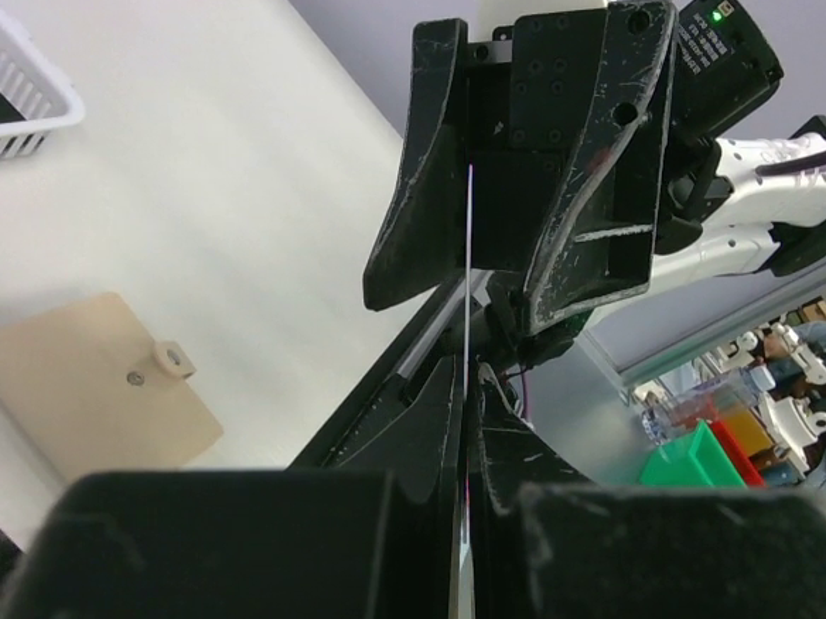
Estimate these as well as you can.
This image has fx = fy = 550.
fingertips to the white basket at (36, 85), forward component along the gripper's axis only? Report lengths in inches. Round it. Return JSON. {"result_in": 9}
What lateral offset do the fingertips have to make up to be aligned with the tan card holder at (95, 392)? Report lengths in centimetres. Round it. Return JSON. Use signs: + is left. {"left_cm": 19}
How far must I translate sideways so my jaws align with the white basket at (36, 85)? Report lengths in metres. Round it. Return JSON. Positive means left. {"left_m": 0.26}
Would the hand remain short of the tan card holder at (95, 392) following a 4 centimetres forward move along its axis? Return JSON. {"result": true}
